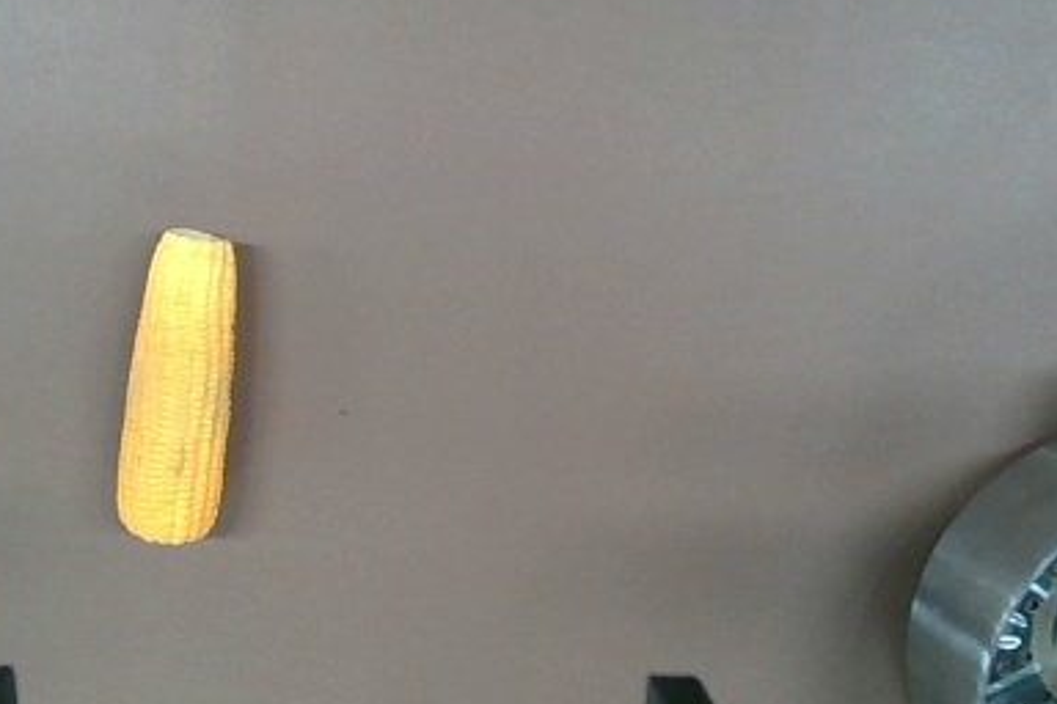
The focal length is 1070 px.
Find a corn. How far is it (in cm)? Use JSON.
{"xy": [180, 369], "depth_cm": 50.7}
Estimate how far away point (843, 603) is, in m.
0.565
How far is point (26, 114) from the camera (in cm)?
53.4
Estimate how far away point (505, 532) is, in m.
0.562
